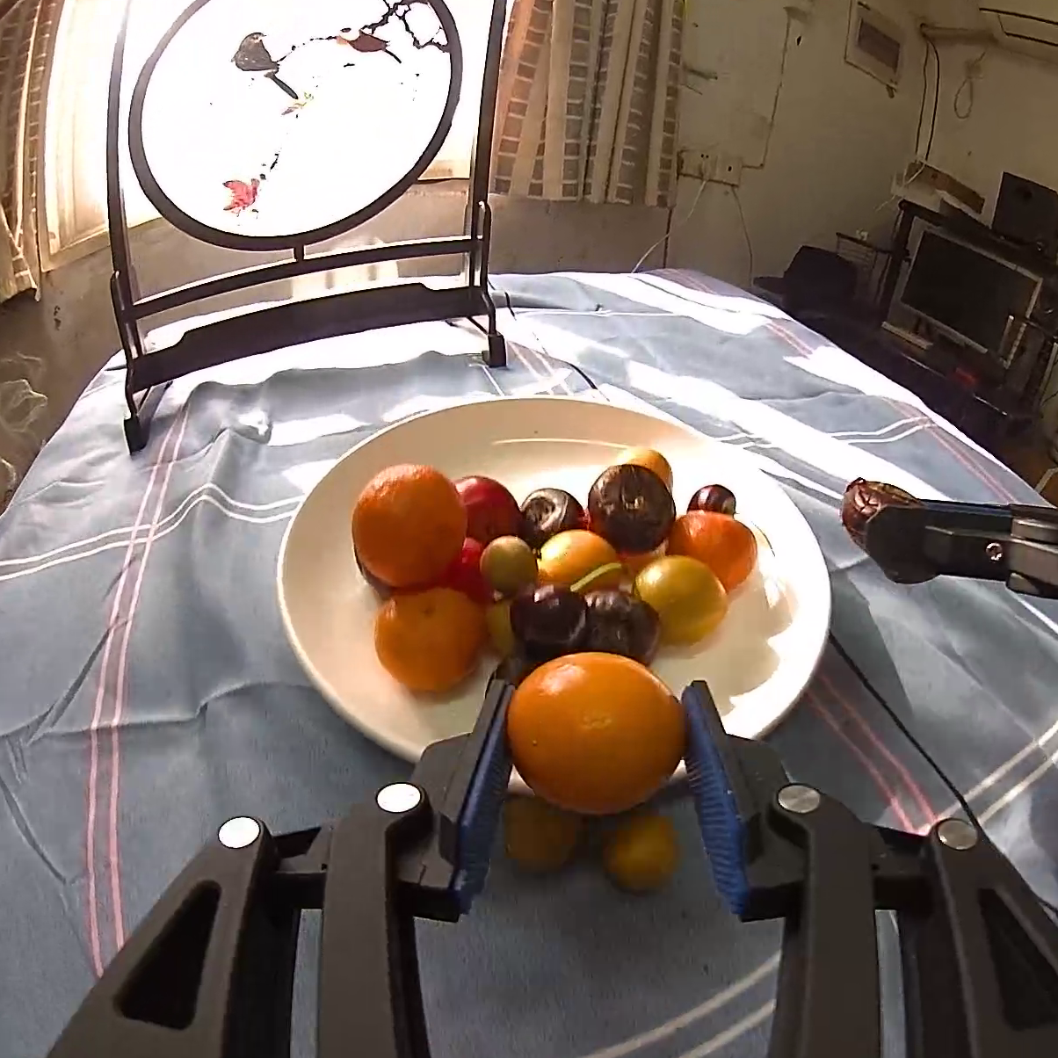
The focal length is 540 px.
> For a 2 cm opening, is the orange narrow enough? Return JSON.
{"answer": false}
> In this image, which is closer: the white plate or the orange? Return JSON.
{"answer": "orange"}
